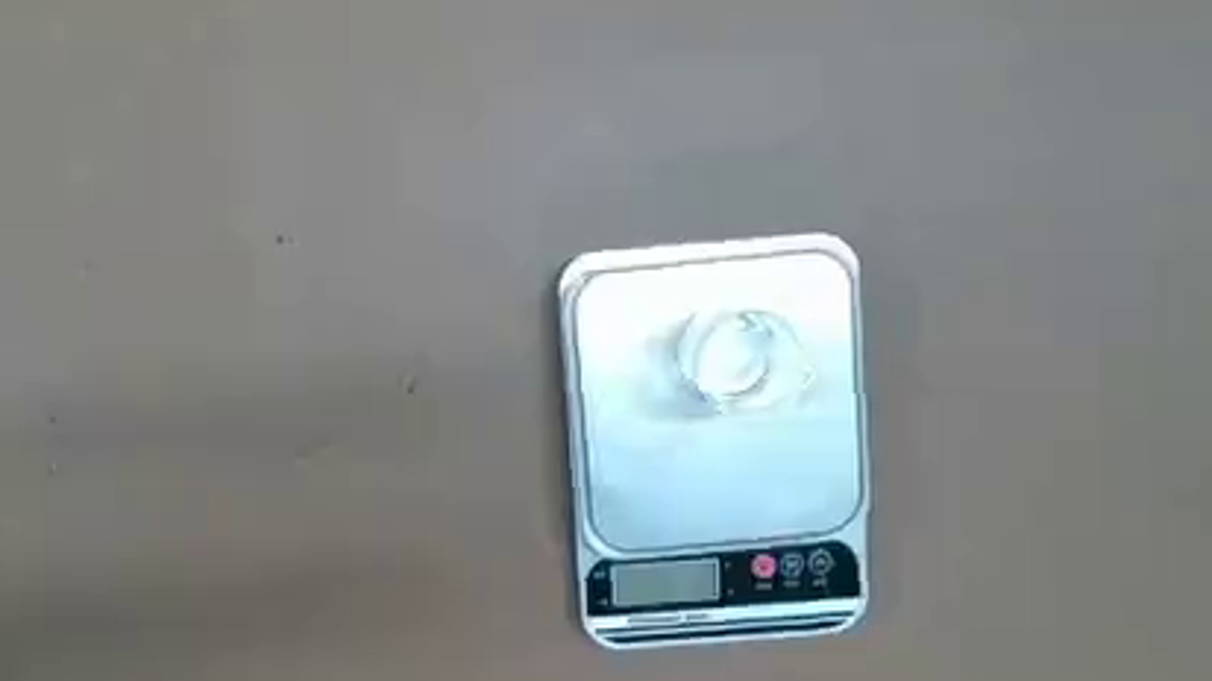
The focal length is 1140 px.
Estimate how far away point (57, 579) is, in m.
0.610
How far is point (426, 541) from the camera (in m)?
0.602
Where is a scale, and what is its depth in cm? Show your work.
Location: (708, 353)
Endpoints: (705, 244), (729, 637)
Size in the image = sqrt((729 - 705)^2 + (637 - 244)^2) = 394 px
Real size: about 20.1 cm
Distance = focal length * real size / size in the image = 1140 * 20.1 / 394 = 58.2 cm
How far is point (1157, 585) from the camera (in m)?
0.594
